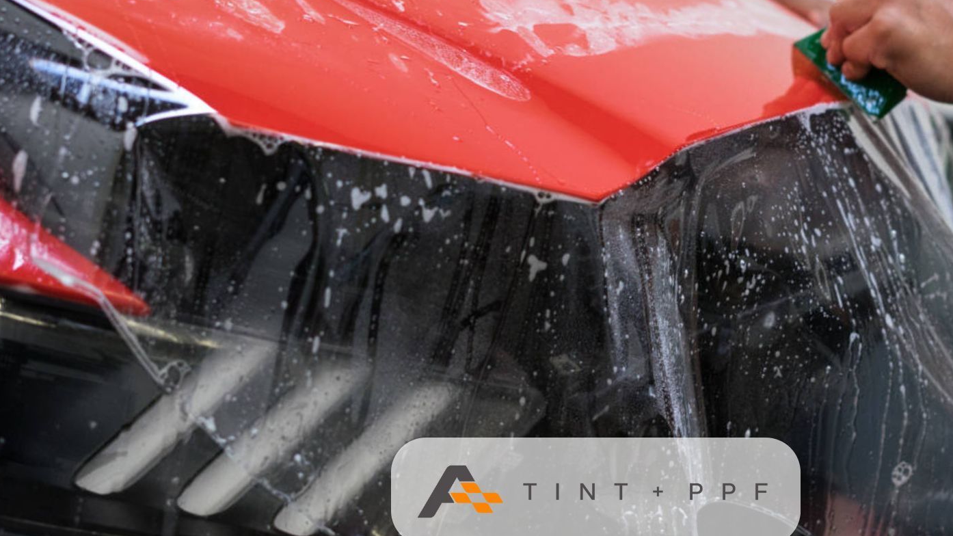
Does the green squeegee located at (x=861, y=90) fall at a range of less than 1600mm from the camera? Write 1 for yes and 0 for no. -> 1
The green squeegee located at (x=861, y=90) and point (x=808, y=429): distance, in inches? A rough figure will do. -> I get 10in.
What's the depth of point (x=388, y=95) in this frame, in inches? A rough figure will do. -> Maybe 31in.
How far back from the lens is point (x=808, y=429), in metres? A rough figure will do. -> Roughly 0.91m.
